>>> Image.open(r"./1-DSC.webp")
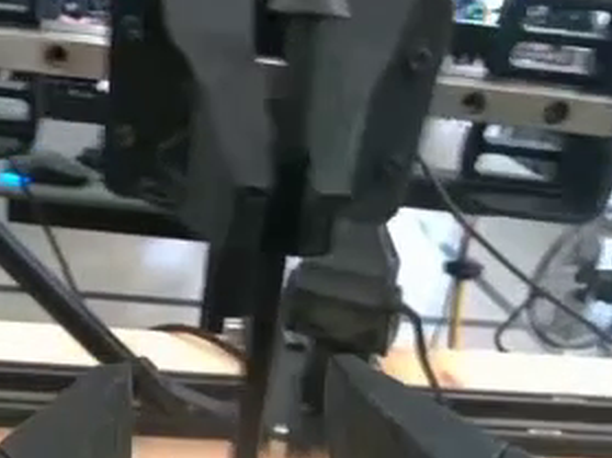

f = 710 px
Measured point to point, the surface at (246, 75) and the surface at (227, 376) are 52.5 cm apart.
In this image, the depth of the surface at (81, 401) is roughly 8.1 cm.
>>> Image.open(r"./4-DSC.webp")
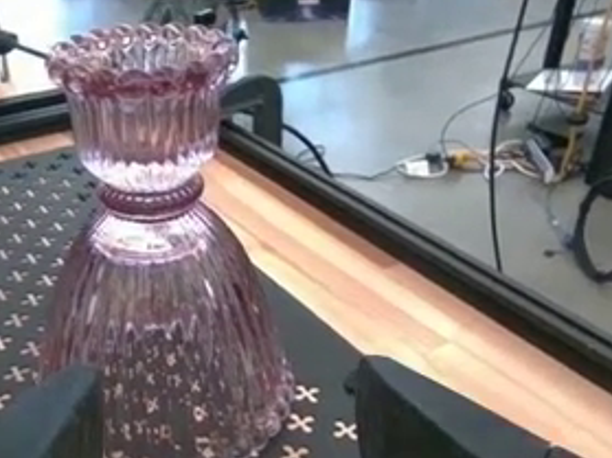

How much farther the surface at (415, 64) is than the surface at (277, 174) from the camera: 303.0 cm.
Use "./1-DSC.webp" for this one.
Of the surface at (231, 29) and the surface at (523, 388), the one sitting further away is the surface at (523, 388).
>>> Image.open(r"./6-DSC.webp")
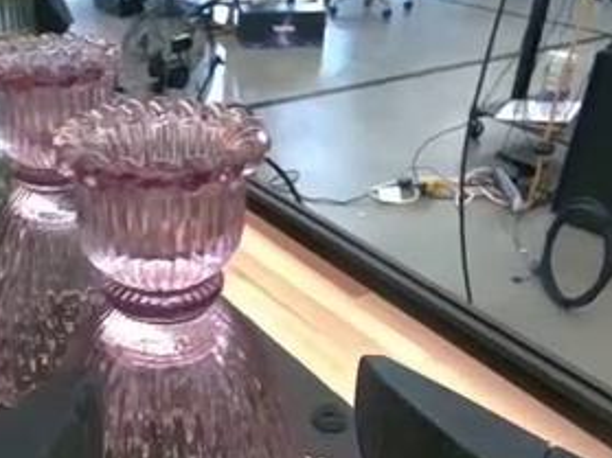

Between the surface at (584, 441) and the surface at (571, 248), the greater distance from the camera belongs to the surface at (571, 248).
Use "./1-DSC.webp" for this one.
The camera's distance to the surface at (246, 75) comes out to 13.3 cm.
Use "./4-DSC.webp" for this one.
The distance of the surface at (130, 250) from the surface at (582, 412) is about 31.7 cm.
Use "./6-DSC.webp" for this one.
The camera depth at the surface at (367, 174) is 281.7 cm.
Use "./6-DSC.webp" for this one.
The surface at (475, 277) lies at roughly 221.5 cm from the camera.
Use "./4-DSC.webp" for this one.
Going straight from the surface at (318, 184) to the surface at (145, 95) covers 45.4 cm.
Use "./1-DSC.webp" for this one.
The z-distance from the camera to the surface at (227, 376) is 63.0 cm.
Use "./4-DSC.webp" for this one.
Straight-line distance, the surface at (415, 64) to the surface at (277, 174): 316.4 cm.
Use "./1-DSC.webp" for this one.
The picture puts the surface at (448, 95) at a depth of 18.7 cm.
